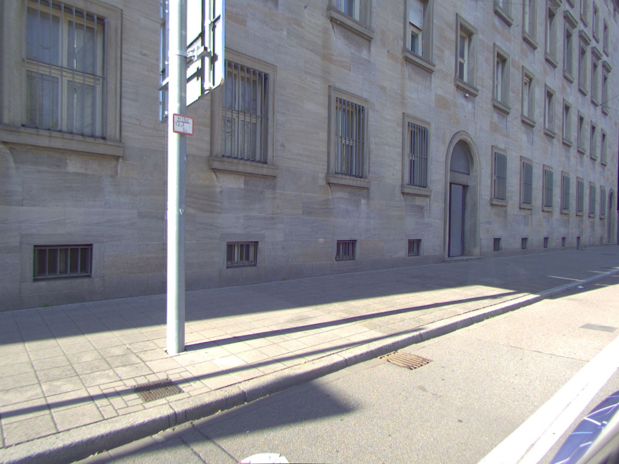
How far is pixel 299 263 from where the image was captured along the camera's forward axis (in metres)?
9.23

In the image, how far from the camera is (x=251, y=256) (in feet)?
28.0

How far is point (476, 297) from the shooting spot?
26.2 ft

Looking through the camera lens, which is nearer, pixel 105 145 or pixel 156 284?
pixel 105 145

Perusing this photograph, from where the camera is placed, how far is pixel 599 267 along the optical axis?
1454cm

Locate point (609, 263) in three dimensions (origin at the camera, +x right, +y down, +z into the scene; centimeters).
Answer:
(1216, 121, 1636)

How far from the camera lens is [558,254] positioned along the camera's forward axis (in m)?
19.5

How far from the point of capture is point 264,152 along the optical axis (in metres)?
8.56

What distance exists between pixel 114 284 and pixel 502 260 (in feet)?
45.8

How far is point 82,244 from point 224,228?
2627mm

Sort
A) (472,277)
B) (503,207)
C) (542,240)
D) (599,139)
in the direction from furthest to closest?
(599,139) → (542,240) → (503,207) → (472,277)

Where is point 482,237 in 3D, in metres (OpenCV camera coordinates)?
(6.91, 0.22, 15.87)

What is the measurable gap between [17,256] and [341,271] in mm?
7066

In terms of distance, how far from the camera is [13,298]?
17.5 ft

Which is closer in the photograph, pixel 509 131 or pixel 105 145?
pixel 105 145

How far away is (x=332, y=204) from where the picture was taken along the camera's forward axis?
996cm

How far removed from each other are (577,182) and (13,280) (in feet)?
97.6

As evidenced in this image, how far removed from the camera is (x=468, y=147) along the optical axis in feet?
51.2

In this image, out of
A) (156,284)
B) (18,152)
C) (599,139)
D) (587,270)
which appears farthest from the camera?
(599,139)

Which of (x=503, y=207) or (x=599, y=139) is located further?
(x=599, y=139)

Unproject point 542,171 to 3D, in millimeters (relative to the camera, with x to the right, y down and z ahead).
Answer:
(12206, -3059, 20869)

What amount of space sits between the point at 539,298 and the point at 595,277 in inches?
200

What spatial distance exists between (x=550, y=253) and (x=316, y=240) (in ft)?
51.5
